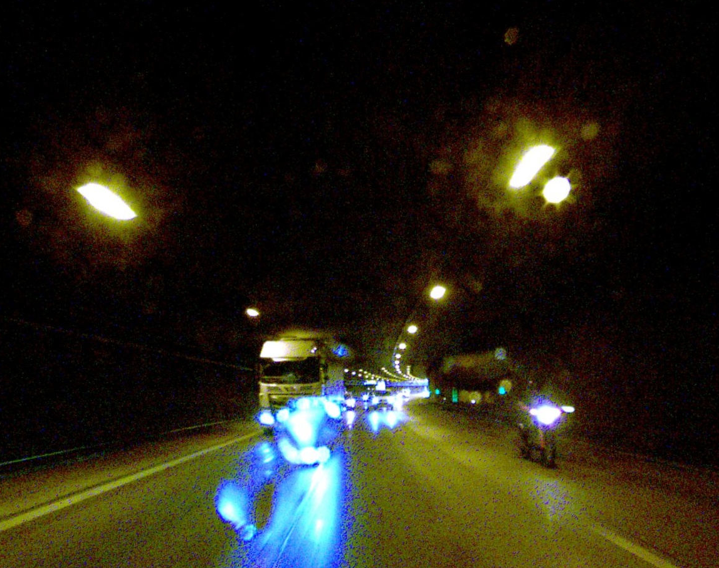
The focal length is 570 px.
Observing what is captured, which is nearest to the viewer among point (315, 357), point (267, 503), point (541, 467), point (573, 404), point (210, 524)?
point (210, 524)

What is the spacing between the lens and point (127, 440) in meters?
19.6

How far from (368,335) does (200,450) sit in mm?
17599

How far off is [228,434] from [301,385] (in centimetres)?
503

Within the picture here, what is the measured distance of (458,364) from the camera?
157 ft

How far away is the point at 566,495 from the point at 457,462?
4.23 meters

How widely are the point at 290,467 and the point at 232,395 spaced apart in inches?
934

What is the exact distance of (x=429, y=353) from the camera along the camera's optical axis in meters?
55.7

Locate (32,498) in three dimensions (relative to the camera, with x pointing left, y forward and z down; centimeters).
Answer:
(579, 959, 372)

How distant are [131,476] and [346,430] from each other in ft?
44.7

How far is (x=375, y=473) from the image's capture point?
1106cm

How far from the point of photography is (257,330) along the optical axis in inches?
1103

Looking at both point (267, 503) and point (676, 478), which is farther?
point (676, 478)

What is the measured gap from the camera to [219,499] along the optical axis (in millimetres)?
8884

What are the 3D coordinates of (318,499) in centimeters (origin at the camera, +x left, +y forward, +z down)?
(66, 855, 336)

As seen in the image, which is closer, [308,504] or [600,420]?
[308,504]

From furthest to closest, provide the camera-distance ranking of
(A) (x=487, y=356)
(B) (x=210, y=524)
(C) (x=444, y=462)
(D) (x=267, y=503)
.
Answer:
1. (A) (x=487, y=356)
2. (C) (x=444, y=462)
3. (D) (x=267, y=503)
4. (B) (x=210, y=524)

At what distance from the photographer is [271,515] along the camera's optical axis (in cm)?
750

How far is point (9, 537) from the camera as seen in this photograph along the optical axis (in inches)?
265

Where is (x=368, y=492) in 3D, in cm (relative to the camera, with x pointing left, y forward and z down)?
(-15, 909, 344)

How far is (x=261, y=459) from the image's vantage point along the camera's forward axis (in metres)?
14.4

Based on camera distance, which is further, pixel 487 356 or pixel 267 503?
pixel 487 356

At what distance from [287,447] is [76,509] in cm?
924
